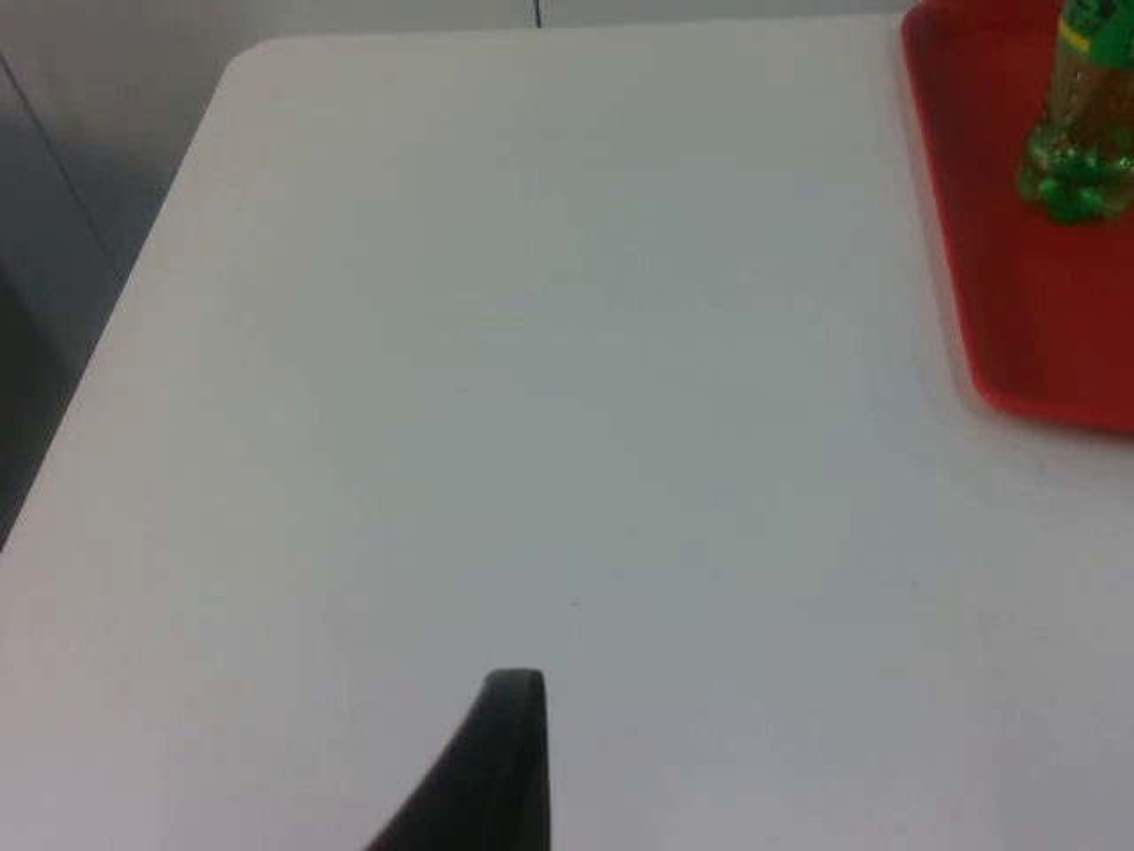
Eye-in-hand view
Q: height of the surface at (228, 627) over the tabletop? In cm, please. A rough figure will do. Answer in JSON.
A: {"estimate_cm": 0}
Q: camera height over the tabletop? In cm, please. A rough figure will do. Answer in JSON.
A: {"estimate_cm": 39}
